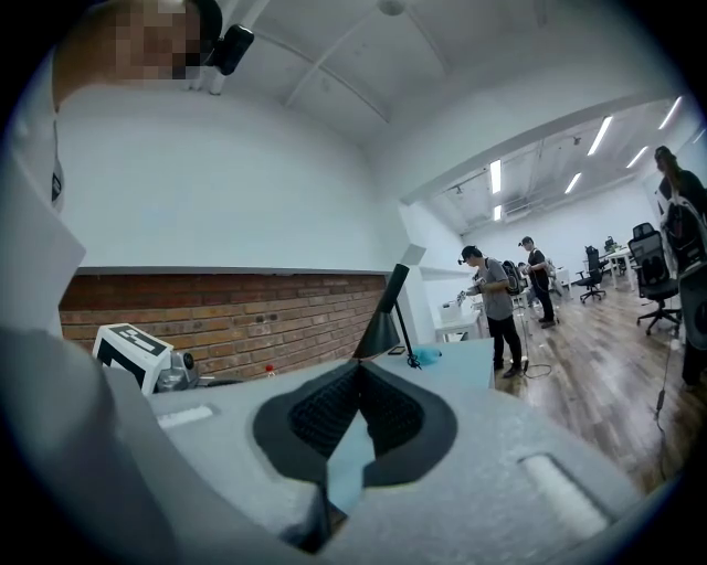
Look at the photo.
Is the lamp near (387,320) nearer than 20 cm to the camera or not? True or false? False
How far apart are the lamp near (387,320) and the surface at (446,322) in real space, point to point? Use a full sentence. The lamp near (387,320) and the surface at (446,322) sit about 1698 mm from each other.
